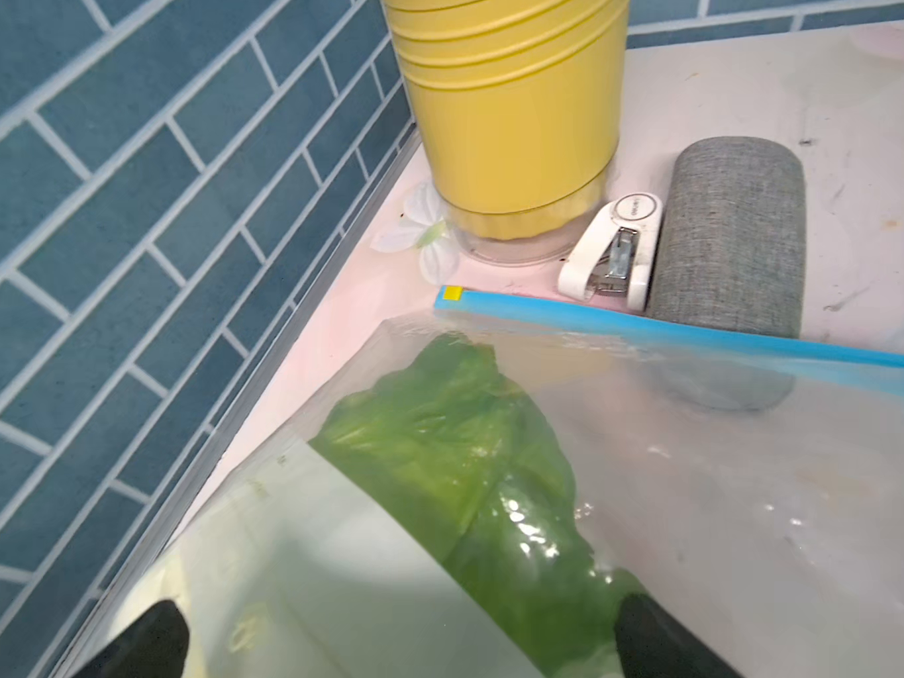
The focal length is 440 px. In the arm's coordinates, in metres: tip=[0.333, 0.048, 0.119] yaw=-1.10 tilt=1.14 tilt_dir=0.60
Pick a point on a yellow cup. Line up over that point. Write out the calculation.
Yellow cup: at (507, 97)
Where the gripper would land: (475, 654)
Offset right in the picture ≈ 0.051 m
Offset up in the picture ≈ 0.185 m
Picture right, in the arm's axes = (cos(yaw), sin(yaw)) = (cos(-1.10), sin(-1.10)) = (0.454, -0.891)
Picture up, in the arm's axes = (-sin(yaw), cos(yaw)) = (0.891, 0.454)
Move = offset right × picture right + offset up × picture up = 0.051 × (0.454, -0.891) + 0.185 × (0.891, 0.454) = (0.188, 0.039) m
New position = tip + move = (0.333, 0.048) + (0.188, 0.039) = (0.521, 0.087) m
Length of the move = √(0.188² + 0.039²) = 0.192 m
Lined up before moving (within 0.02 m)? 0.192 ≥ 0.02, so no
